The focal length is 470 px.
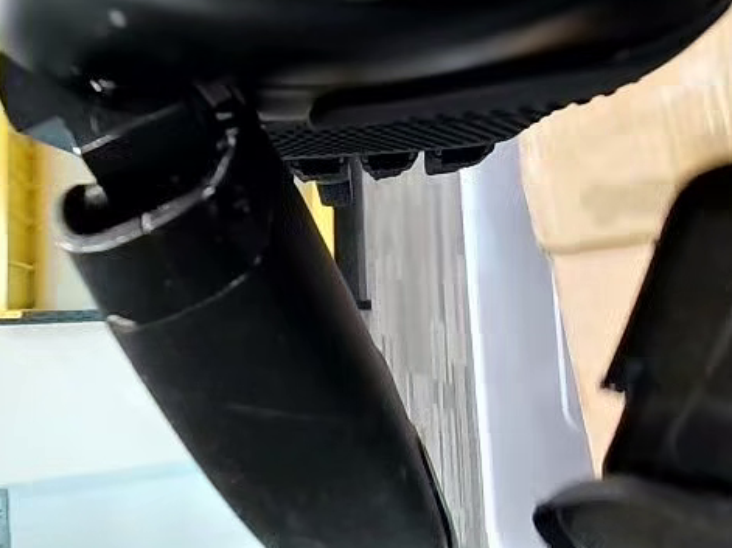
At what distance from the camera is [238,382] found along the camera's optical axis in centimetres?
6.4

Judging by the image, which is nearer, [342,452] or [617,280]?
[342,452]

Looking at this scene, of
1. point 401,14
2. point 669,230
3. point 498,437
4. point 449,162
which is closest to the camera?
point 401,14

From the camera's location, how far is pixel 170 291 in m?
0.055

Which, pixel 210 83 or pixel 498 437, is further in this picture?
pixel 498 437

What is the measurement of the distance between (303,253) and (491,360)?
429 mm

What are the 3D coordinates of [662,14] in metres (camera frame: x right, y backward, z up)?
(0.032, -0.054, 0.029)

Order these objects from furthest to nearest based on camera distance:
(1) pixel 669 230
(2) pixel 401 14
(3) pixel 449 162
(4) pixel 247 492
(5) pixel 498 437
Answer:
(5) pixel 498 437, (1) pixel 669 230, (3) pixel 449 162, (4) pixel 247 492, (2) pixel 401 14

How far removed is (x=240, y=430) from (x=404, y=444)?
0.107 ft

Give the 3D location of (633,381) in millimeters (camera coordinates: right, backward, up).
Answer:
(171, -316, -69)

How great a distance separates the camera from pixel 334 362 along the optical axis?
0.070 m

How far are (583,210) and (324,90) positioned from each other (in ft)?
1.256

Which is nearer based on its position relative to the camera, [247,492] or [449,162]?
[247,492]

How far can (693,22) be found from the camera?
0.056 metres

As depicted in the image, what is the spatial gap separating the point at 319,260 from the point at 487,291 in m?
0.423

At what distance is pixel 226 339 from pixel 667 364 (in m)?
0.317

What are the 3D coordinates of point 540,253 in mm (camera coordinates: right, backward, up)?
(171, -480, 20)

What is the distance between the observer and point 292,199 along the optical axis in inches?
2.55

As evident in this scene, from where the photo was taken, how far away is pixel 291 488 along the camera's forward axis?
0.246 ft

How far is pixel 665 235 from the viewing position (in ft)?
0.974

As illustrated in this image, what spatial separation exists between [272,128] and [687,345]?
1.013 ft

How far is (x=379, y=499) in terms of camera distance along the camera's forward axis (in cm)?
8.4

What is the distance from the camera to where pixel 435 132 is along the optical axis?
3.23 inches
